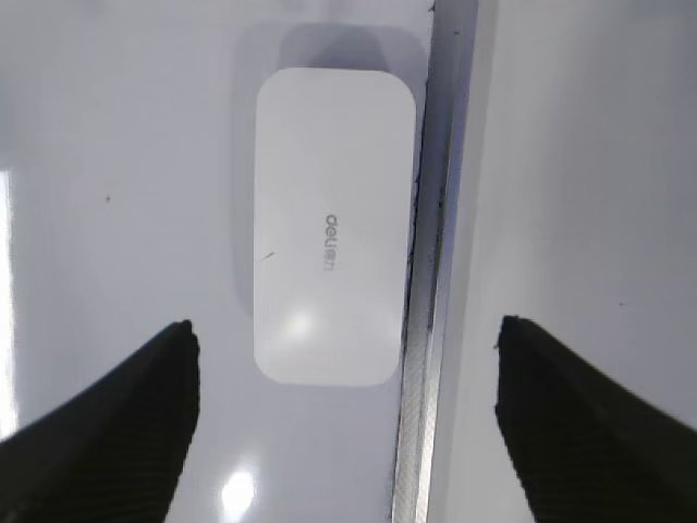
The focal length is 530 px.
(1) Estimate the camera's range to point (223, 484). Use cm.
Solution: Point (223, 484) sits about 27 cm away.
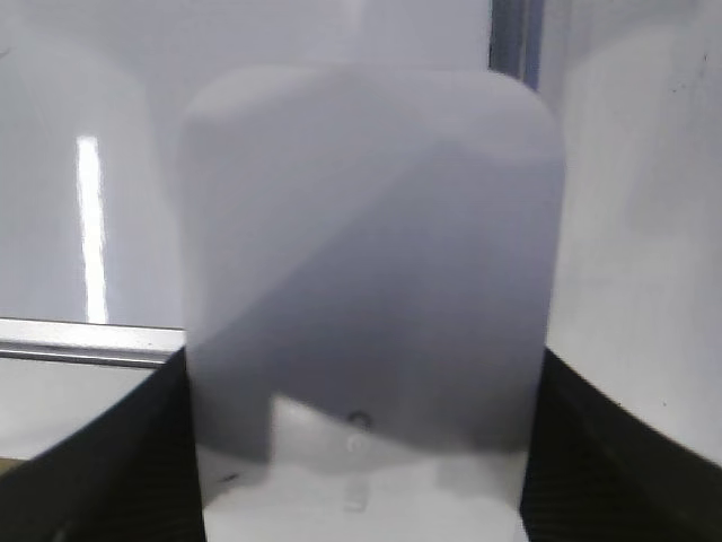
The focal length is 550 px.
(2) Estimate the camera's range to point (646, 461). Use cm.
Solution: Point (646, 461) sits about 7 cm away.
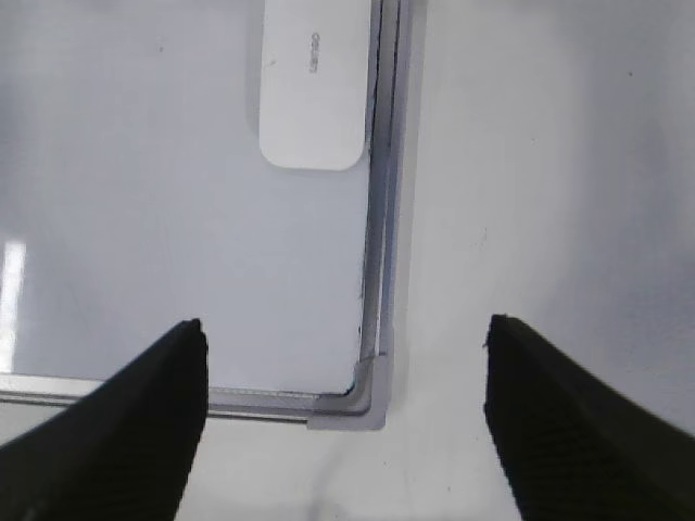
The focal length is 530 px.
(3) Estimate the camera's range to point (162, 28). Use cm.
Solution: Point (162, 28) sits about 34 cm away.
